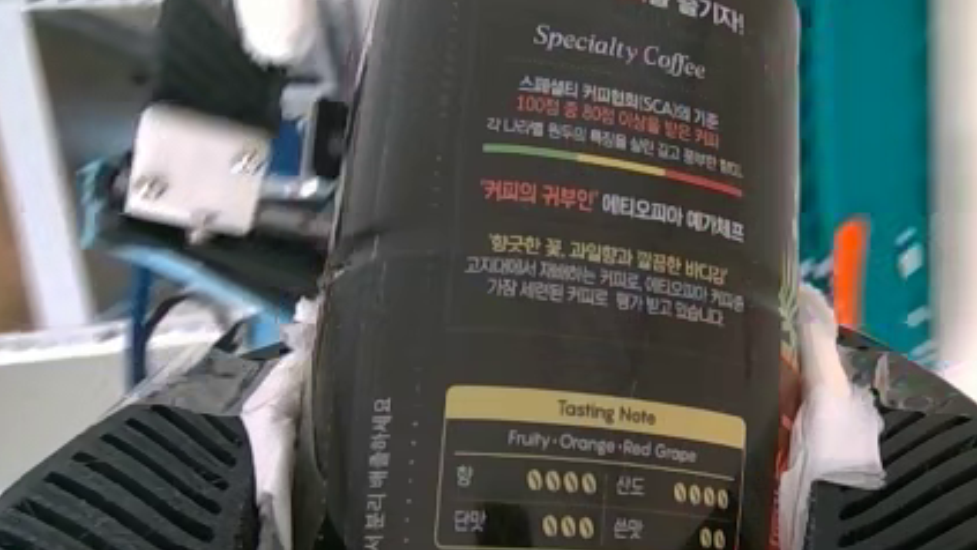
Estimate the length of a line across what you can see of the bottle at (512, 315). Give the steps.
Physical span ~ 5.1 cm
Edge pixels: (323, 298), (788, 342)
Span in the image = sqrt((788 - 323)**2 + (342 - 298)**2) = 467 px
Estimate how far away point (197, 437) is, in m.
0.092
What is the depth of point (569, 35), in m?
0.098
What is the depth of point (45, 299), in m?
1.020
